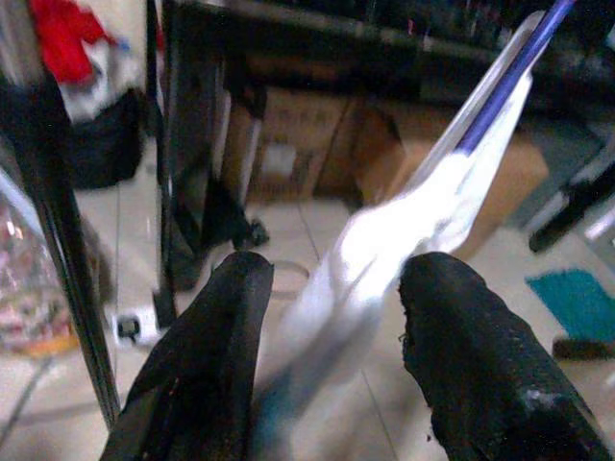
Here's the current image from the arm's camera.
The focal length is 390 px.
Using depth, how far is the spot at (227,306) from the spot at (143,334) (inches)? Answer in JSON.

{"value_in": 34.5}

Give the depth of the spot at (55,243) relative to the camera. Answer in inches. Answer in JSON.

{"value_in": 10.5}

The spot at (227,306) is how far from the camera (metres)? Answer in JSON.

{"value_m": 0.072}

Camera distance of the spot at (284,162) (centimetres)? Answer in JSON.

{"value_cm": 115.8}

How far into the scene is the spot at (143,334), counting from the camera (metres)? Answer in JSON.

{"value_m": 0.849}

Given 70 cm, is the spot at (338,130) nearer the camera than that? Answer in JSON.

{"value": false}

